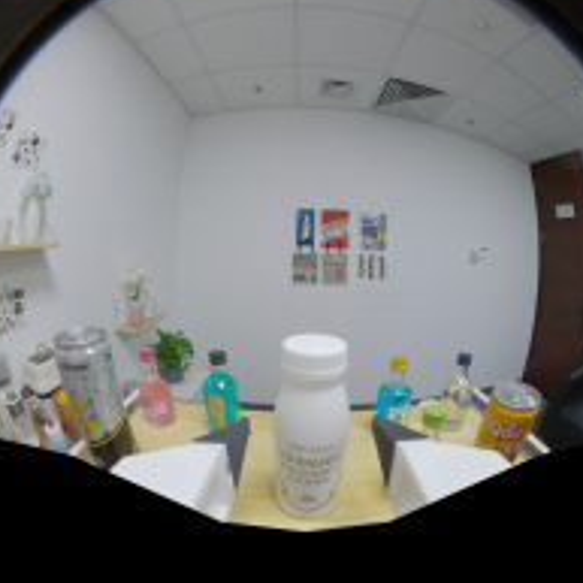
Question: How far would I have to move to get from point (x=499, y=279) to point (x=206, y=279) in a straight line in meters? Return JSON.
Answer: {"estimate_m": 2.60}

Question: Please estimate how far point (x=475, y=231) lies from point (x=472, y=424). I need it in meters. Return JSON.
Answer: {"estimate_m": 2.23}

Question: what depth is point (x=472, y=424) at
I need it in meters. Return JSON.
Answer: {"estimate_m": 0.25}

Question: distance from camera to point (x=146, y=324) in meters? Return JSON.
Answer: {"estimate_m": 1.31}

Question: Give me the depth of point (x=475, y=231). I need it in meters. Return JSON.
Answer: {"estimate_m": 1.86}

